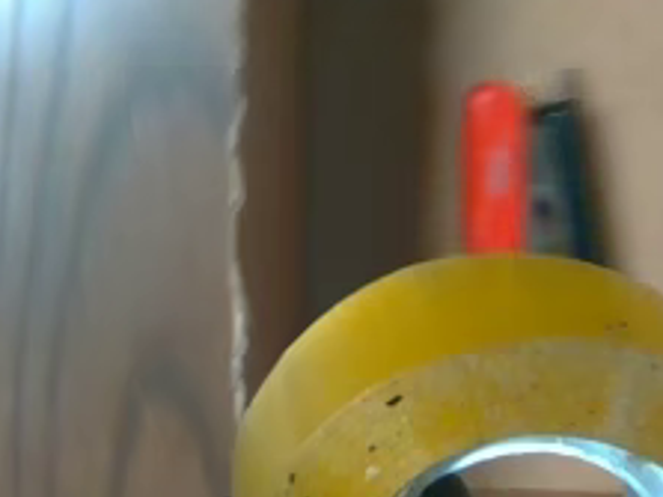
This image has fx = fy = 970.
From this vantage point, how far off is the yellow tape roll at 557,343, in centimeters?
Approx. 8.5 centimeters
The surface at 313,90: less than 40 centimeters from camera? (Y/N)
Y
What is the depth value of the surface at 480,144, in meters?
Approx. 0.273 meters
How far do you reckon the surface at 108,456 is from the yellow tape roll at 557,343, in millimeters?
Approx. 248 millimeters
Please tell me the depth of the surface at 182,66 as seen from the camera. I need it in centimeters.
Approx. 28.6 centimeters
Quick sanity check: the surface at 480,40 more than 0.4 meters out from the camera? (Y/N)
N
